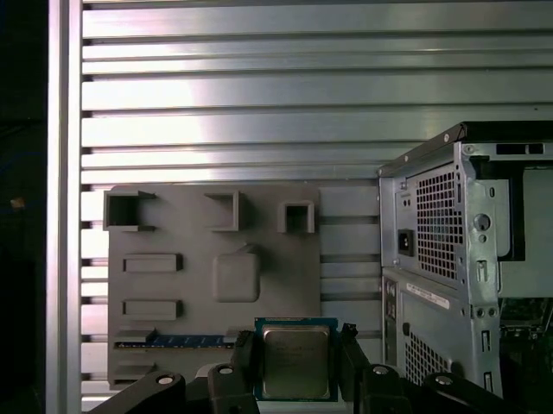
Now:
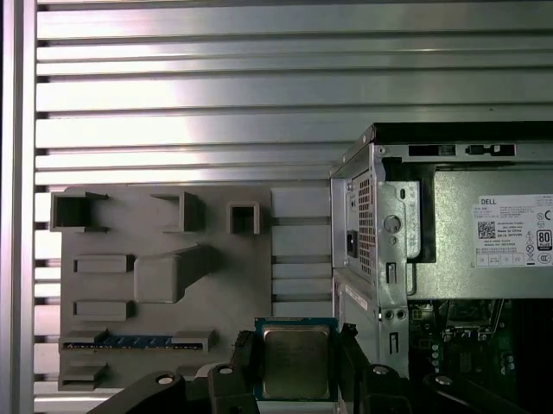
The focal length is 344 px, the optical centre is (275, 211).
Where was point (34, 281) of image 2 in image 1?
[80, 280]
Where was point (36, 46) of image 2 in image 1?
[82, 45]
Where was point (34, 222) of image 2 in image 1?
[81, 221]
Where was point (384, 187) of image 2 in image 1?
[473, 185]
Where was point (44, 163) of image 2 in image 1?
[89, 162]
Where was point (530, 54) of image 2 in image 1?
out of view
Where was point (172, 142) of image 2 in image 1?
[218, 141]
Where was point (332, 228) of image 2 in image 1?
[380, 227]
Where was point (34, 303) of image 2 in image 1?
[81, 302]
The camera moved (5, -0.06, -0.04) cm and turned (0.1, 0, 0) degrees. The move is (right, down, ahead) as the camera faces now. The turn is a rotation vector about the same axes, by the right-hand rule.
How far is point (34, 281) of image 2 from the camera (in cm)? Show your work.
Match in image 1: (80, 280)
Lens distortion: small
Without the rotation = (80, 280) rotated by (-0.1, 0, 0) degrees = (80, 281)
Disparity in x = 80 − 34 = 46 px
Pixels from centre = 80 − 275 = -195 px
Depth = (focal length × move right − pixels from centre × move ahead) ÷ disparity = (344 × 5 − (-195) × (-0.04)) ÷ 46 = (1720 − 7.8) ÷ 46 = 1712.2 ÷ 46 = 37.2 cm
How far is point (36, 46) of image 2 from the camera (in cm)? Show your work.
Match in image 1: (82, 45)
Lens distortion: small
Without the rotation = (82, 45) rotated by (-0.1, 0, 0) degrees = (82, 46)
Disparity in x = 82 − 36 = 46 px
Pixels from centre = 82 − 275 = -193 px
Depth = (focal length × move right − pixels from centre × move ahead) ÷ disparity = (344 × 5 − (-193) × (-0.04)) ÷ 46 = (1720 − 7.72) ÷ 46 = 1712.28 ÷ 46 = 37.2 cm
